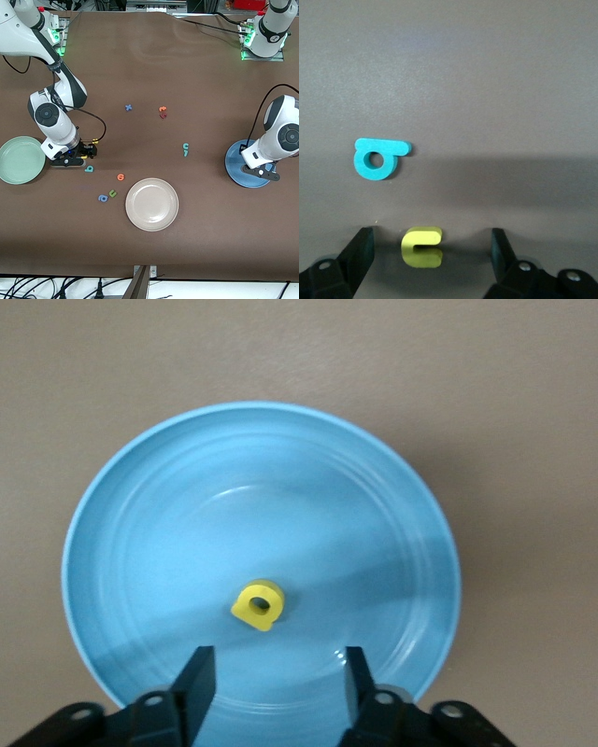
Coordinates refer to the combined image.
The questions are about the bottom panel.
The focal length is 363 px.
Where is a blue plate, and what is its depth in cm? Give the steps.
Location: (140, 514)
Opposite edges: (61, 574), (460, 574)
Size in pixels = 460 - 61 = 399 px
Physical size ≈ 19.1 cm
Depth = focal length × physical size / size in pixels = 363 × 19.1 / 399 = 17.4 cm
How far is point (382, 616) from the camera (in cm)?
19.6
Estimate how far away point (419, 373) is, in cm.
17.5
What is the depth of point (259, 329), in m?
0.17
